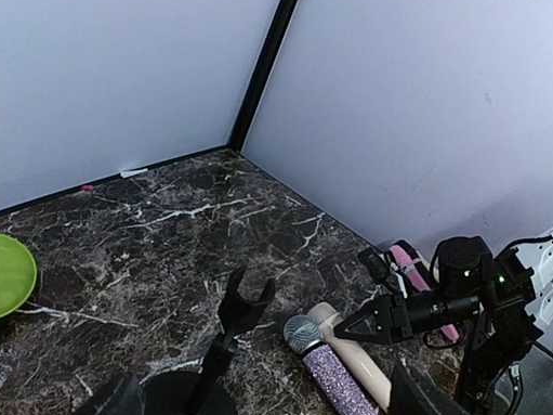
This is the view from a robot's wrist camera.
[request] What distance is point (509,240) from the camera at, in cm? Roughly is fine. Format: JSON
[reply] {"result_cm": 70}
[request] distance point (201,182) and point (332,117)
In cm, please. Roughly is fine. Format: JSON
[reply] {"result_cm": 34}
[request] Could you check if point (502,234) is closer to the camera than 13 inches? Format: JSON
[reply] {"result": false}
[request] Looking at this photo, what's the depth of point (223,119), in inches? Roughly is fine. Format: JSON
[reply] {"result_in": 36}
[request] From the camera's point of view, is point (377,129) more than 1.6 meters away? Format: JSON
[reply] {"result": false}
